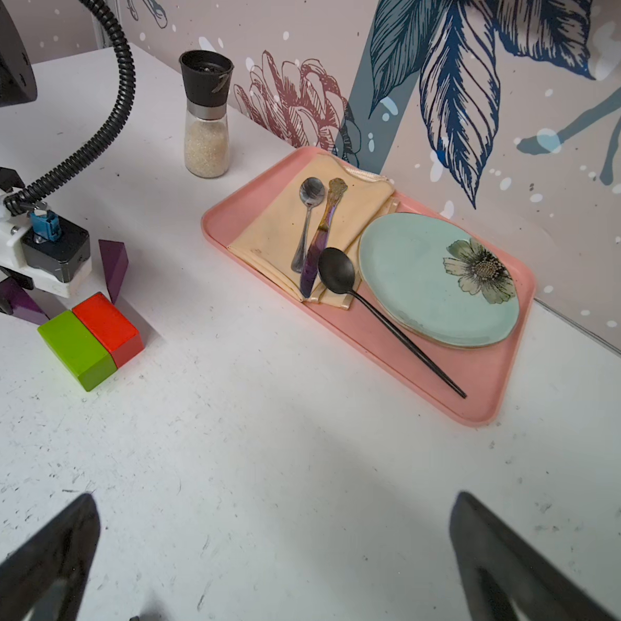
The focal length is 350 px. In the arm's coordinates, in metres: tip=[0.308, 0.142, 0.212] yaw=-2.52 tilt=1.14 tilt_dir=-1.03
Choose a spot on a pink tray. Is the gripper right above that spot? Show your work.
Pink tray: pixel (478, 369)
Where the gripper would land: (225, 570)
Error right in the image ≈ 0.254 m
Error up in the image ≈ 0.172 m
Image right, in the arm's axes = (cos(yaw), sin(yaw)) = (cos(-2.52), sin(-2.52)) = (-0.813, -0.582)
Image up, in the arm's axes = (-sin(yaw), cos(yaw)) = (0.582, -0.813)
Move = error right × image right + error up × image up = 0.254 × (-0.813, -0.582) + 0.172 × (0.582, -0.813) = (-0.106, -0.288) m
Target = tip + move = (0.308, 0.142) + (-0.106, -0.288) = (0.202, -0.146) m
Distance to move = √((-0.106)² + (-0.288)²) = 0.307 m
Lined up (within 0.02 m)? 0.307 ≥ 0.02, so no
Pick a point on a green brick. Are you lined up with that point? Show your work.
Green brick: pixel (70, 341)
Where the gripper would land: (225, 570)
Error right in the image ≈ -0.147 m
Error up in the image ≈ 0.145 m
Image right, in the arm's axes = (cos(yaw), sin(yaw)) = (cos(-2.52), sin(-2.52)) = (-0.813, -0.582)
Image up, in the arm's axes = (-sin(yaw), cos(yaw)) = (0.582, -0.813)
Move = error right × image right + error up × image up = -0.147 × (-0.813, -0.582) + 0.145 × (0.582, -0.813) = (0.204, -0.032) m
Target = tip + move = (0.308, 0.142) + (0.204, -0.032) = (0.512, 0.110) m
Distance to move = √(0.204² + (-0.032)²) = 0.206 m
Lined up (within 0.02 m)? 0.206 ≥ 0.02, so no
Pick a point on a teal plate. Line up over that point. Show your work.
Teal plate: pixel (440, 282)
Where the gripper would land: (225, 570)
Error right in the image ≈ 0.236 m
Error up in the image ≈ 0.279 m
Image right, in the arm's axes = (cos(yaw), sin(yaw)) = (cos(-2.52), sin(-2.52)) = (-0.813, -0.582)
Image up, in the arm's axes = (-sin(yaw), cos(yaw)) = (0.582, -0.813)
Move = error right × image right + error up × image up = 0.236 × (-0.813, -0.582) + 0.279 × (0.582, -0.813) = (-0.029, -0.364) m
Target = tip + move = (0.308, 0.142) + (-0.029, -0.364) = (0.279, -0.222) m
Distance to move = √((-0.029)² + (-0.364)²) = 0.365 m
Lined up to begin with (within 0.02 m)? 0.365 ≥ 0.02, so no
